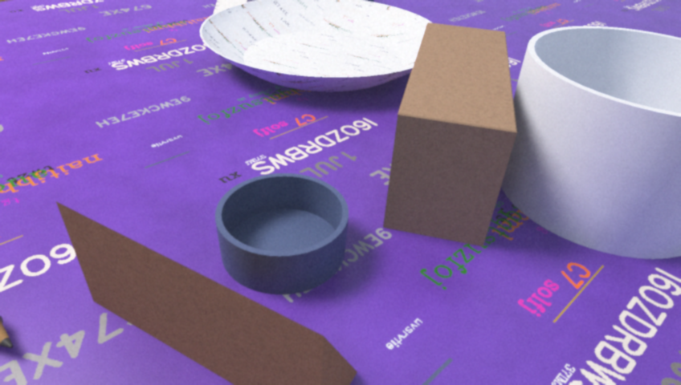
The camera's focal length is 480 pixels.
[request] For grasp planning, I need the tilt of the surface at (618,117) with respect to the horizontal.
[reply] 90°
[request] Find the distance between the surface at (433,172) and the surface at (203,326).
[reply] 15.9 cm
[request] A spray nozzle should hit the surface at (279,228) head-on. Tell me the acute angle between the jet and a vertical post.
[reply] 0°
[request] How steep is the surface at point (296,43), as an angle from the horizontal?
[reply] 0°
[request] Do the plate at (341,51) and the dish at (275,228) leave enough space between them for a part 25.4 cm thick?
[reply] No
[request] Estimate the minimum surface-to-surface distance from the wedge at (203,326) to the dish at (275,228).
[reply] 1.5 cm
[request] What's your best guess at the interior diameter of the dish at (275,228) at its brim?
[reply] 7.2 cm
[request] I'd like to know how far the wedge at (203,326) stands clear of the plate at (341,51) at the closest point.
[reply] 22.5 cm
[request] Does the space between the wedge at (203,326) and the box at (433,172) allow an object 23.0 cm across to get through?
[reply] No
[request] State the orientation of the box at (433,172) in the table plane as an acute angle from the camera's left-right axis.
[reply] 76°
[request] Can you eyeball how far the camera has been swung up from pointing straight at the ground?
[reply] 54°
